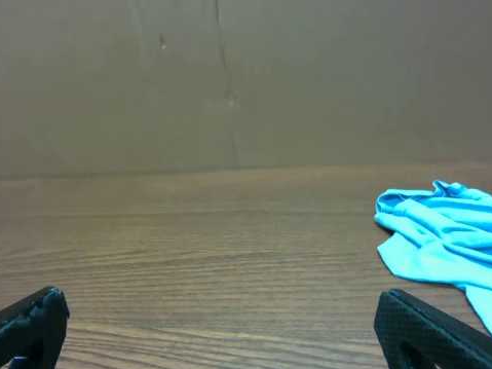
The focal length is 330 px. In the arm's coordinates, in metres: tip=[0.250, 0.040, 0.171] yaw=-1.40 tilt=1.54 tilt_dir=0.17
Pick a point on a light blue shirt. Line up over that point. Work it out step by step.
Light blue shirt: pixel (471, 243)
Going straight down, the gripper lands: below the picture
Offset right in the picture ≈ 0.244 m
Offset up in the picture ≈ 0.214 m
Picture right, in the arm's axes = (cos(yaw), sin(yaw)) = (cos(-1.40), sin(-1.40)) = (0.170, -0.985)
Picture up, in the arm's axes = (-sin(yaw), cos(yaw)) = (0.985, 0.170)
Move = offset right × picture right + offset up × picture up = 0.244 × (0.170, -0.985) + 0.214 × (0.985, 0.170) = (0.252, -0.204) m
Goal = tip + move = (0.250, 0.040) + (0.252, -0.204) = (0.502, -0.164) m
Distance to move = √(0.252² + (-0.204)²) = 0.324 m
Lined up before the move (within 0.02 m)? 0.324 ≥ 0.02, so no
